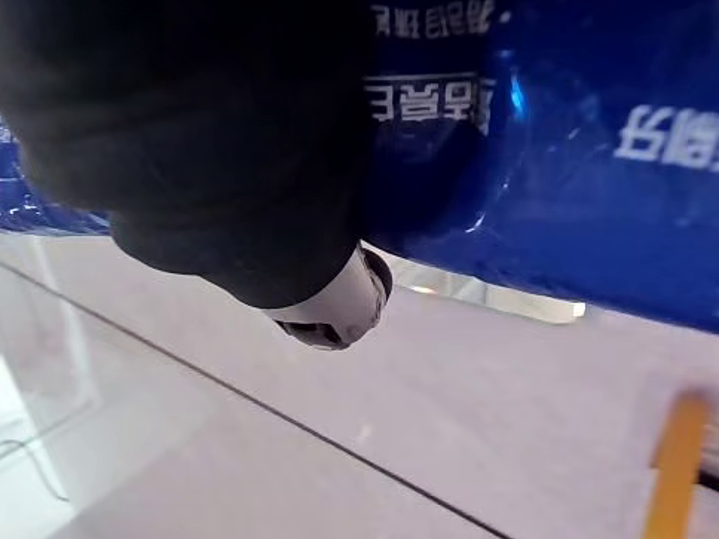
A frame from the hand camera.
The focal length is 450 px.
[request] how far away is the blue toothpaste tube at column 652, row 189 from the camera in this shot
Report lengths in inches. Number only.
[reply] 2.3
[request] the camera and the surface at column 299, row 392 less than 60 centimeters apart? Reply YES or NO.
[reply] YES.
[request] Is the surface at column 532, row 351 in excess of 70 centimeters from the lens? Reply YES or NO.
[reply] NO.
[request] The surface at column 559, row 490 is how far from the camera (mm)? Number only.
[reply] 295
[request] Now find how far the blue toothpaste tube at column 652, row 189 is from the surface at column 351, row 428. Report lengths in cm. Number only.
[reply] 35.7
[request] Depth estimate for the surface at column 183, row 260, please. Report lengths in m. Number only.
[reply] 0.069
